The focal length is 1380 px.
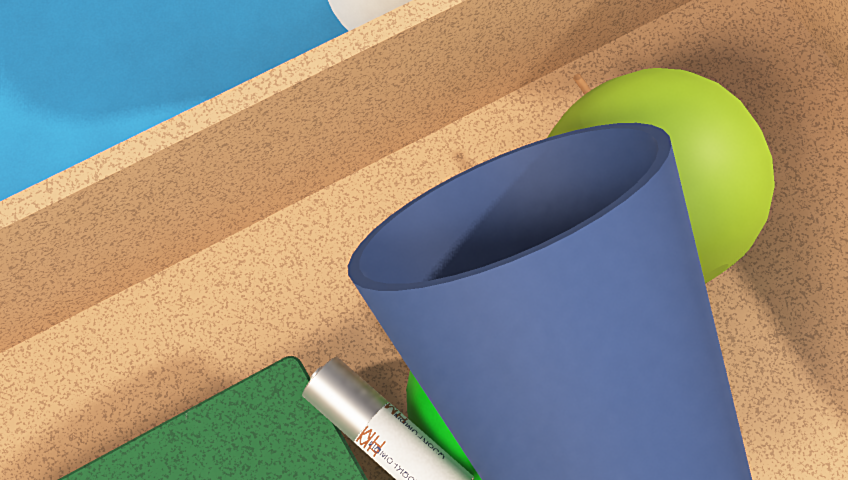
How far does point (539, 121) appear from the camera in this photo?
0.456 m

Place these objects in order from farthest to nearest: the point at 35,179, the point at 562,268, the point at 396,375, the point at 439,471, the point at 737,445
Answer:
the point at 35,179 → the point at 396,375 → the point at 439,471 → the point at 737,445 → the point at 562,268

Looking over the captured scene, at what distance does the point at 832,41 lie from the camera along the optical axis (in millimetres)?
458

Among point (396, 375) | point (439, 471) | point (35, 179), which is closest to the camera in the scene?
point (439, 471)

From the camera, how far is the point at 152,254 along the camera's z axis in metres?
0.424

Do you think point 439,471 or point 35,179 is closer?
point 439,471

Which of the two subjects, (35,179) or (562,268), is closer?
(562,268)

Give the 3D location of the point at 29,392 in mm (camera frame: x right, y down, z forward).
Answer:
(-121, 47, 422)

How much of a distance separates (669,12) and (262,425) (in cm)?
20.4

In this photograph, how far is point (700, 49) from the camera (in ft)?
1.530

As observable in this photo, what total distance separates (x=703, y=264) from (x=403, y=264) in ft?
0.314

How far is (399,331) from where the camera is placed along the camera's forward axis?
0.994ft

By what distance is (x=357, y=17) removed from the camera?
45.9cm

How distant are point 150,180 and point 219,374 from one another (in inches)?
2.81

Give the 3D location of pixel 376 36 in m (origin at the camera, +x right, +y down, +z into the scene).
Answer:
(-0.013, -0.057, 0.386)

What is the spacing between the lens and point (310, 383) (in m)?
0.370

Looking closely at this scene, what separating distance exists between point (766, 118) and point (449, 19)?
0.408ft

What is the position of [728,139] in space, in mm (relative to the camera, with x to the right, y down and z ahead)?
(84, -28, 380)

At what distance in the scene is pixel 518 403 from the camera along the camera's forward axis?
296 mm

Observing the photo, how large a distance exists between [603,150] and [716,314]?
0.112 meters

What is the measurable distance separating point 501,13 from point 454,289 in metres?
0.148

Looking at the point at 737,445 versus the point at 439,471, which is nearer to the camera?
the point at 737,445

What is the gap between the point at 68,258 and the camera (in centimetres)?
39.8
